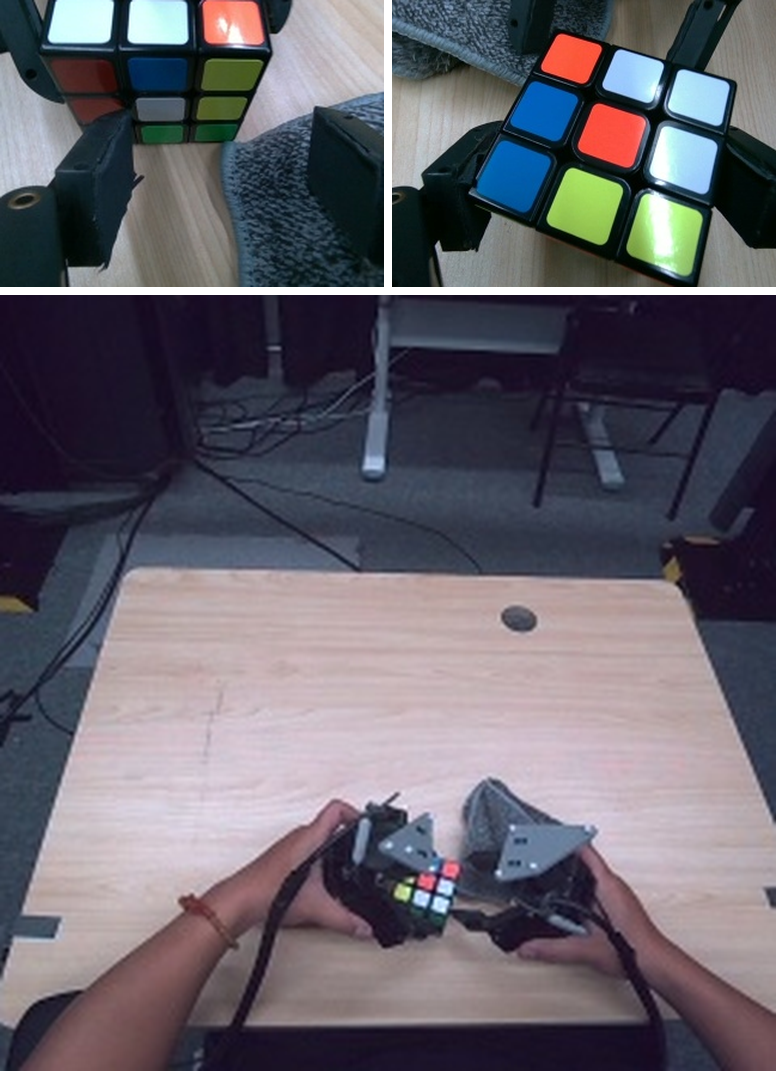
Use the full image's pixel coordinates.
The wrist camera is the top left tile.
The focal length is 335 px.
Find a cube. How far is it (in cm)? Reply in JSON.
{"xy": [156, 39], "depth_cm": 7.4}
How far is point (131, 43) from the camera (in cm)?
7.3
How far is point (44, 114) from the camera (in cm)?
13.0
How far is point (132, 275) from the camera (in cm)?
10.6
